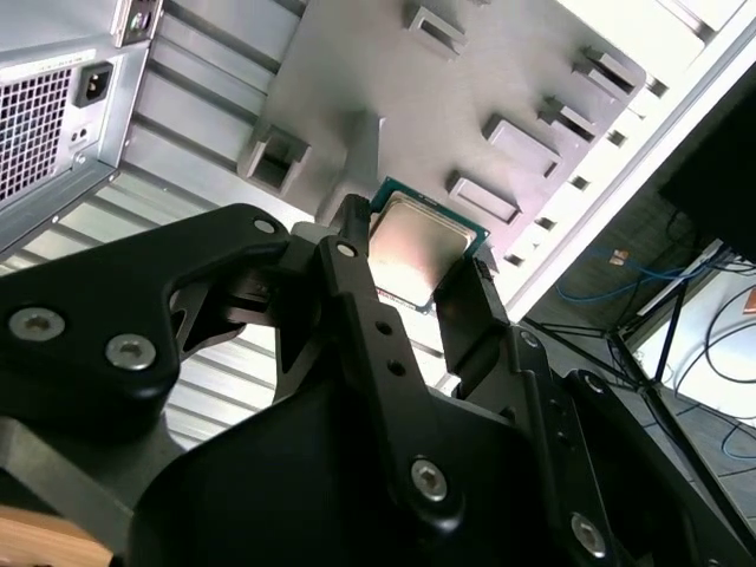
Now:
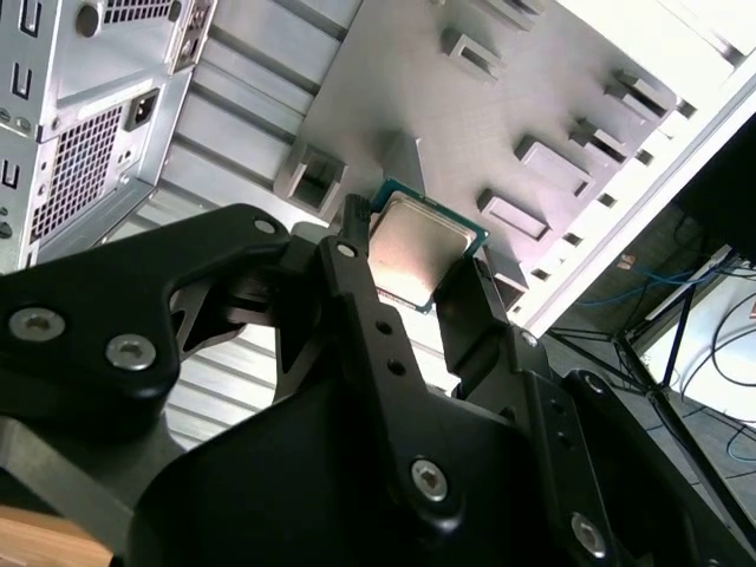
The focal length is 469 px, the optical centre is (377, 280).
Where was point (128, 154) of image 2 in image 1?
[83, 132]
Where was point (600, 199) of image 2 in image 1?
[572, 181]
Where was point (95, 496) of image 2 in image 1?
on the gripper
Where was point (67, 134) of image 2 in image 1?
out of view
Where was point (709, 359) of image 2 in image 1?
[702, 356]
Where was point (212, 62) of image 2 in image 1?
[170, 38]
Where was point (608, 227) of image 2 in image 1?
[582, 211]
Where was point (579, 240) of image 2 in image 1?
[552, 224]
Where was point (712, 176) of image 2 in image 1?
[704, 171]
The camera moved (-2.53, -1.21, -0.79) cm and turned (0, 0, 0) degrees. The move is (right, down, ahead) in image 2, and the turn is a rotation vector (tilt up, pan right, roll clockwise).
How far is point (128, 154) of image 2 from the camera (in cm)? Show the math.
In image 1: (83, 132)
Lens distortion: small
Corrected for the turn = (83, 132) rotated by (0, 0, 0) degrees = (83, 132)
Parallax in x = 83 − 128 = -45 px
Pixels from centre = 83 − 377 = -294 px
Depth = (focal length × move right − pixels from centre × move ahead) / parallax = (469 × (-2.53) − (-294) × (-0.79)) / (-45) = (-1186.57 − 232.26) / (-45) = -1418.83 / (-45) = 31.5 cm
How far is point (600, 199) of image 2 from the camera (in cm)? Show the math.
In image 1: (572, 181)
Lens distortion: small
Corrected for the turn = (572, 181) rotated by (0, 0, 0) degrees = (572, 181)
Parallax in x = 572 − 600 = -28 px
Pixels from centre = 572 − 377 = 195 px
Depth = (focal length × move right − pixels from centre × move ahead) / parallax = (469 × (-2.53) − 195 × (-0.79)) / (-28) = (-1186.57 − (-154.05)) / (-28) = -1032.52 / (-28) = 36.9 cm
